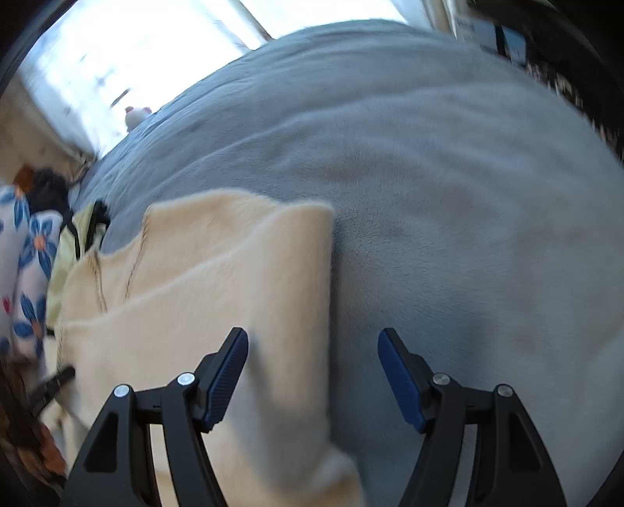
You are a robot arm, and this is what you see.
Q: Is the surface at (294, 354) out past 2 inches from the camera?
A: yes
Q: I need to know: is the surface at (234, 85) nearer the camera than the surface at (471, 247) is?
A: no
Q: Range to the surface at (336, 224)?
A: about 6.9 inches
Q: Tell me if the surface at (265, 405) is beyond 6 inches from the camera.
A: no
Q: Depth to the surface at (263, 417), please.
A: about 4.3 inches
